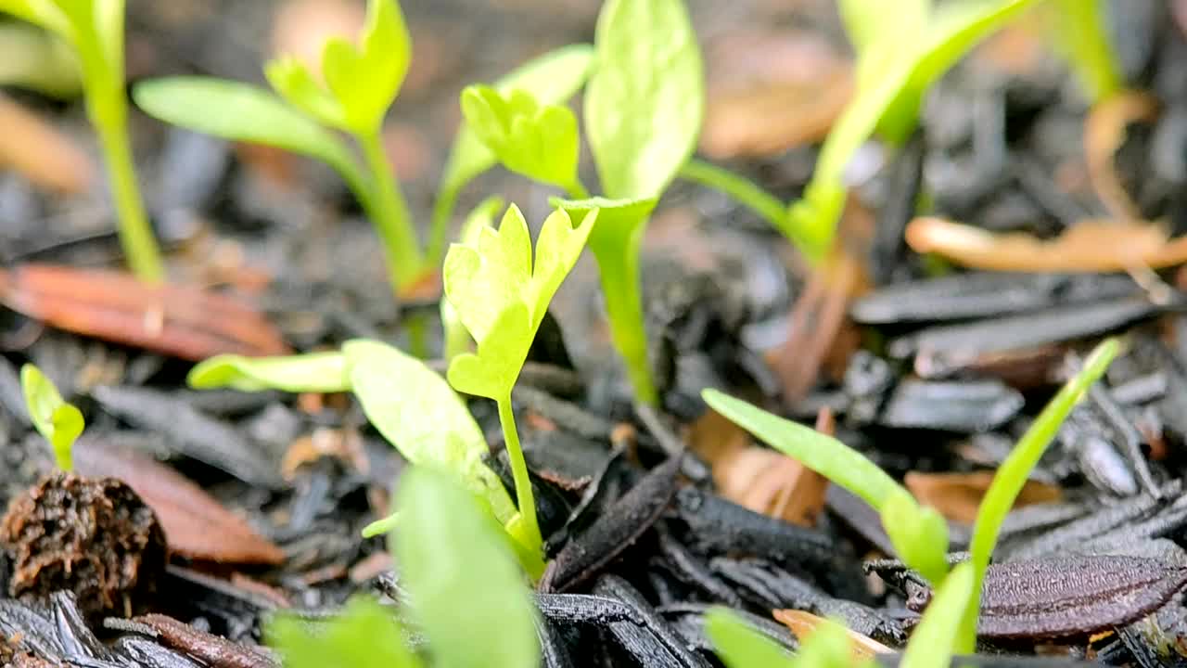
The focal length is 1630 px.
I'd like the real length of the green leaf at (1021, 472), please. (in m)
It's about 0.019 m long.

How long is the small sprout at (508, 316) at its longest point in m?
Estimated 0.021 m.

What's the spatial distance between the dried leaf fragment at (179, 507) and the small sprout at (508, 316) in m?
Best guess: 0.041 m.

From where the camera stands, is the dried leaf fragment at (179, 507) or the small sprout at (508, 316) closer?
the small sprout

